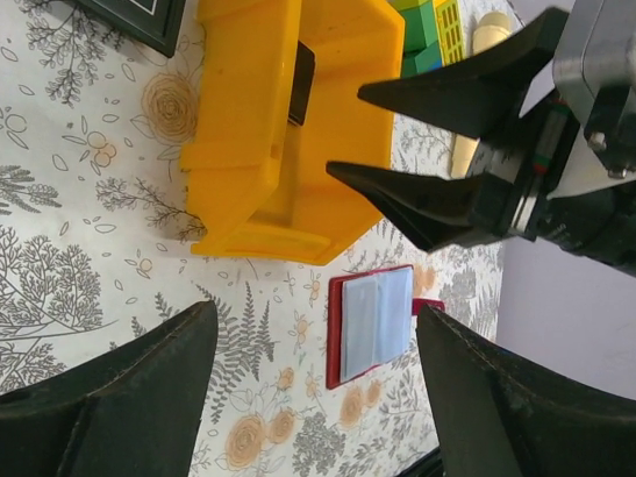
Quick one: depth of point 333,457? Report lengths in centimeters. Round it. 43 centimeters
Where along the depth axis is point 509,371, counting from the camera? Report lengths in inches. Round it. 3 inches
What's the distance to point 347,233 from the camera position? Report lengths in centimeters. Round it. 33 centimeters
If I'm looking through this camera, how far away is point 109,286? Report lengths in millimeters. 245 millimeters
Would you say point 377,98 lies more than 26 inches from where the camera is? No
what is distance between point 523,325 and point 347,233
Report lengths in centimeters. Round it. 67 centimeters
